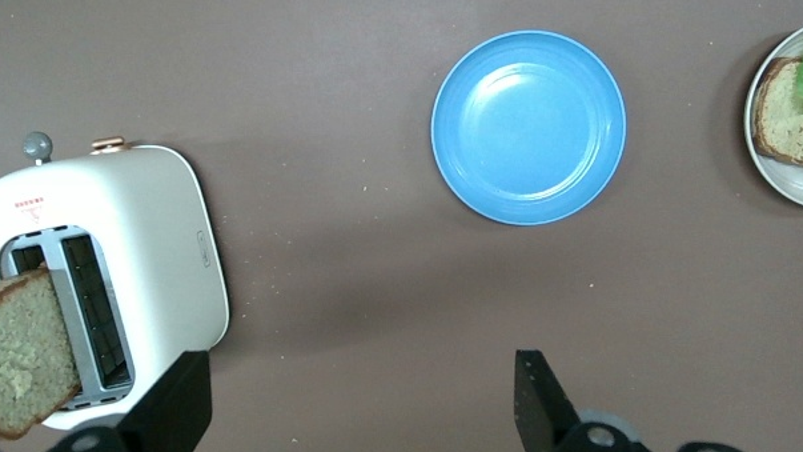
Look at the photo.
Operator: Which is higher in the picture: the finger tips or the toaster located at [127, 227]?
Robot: The toaster located at [127, 227]
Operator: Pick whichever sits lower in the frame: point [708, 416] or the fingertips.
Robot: Point [708, 416]
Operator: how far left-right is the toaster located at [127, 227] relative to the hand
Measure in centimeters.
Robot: Left 20.6 cm
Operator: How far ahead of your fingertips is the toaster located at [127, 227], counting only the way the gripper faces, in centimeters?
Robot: 24.6 cm
